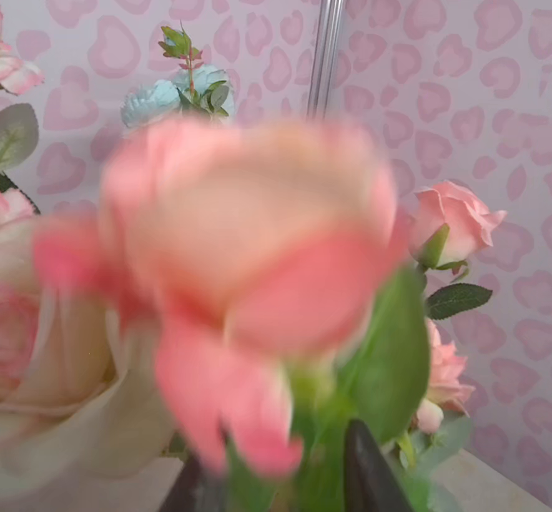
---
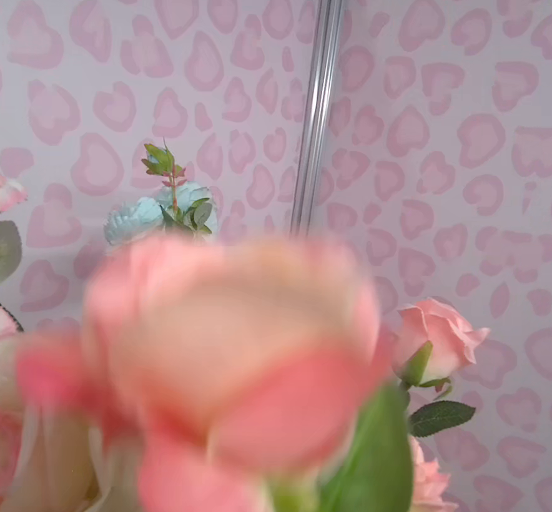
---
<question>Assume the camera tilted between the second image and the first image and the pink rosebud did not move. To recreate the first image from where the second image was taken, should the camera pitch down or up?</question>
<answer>down</answer>
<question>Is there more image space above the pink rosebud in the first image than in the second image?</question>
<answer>no</answer>
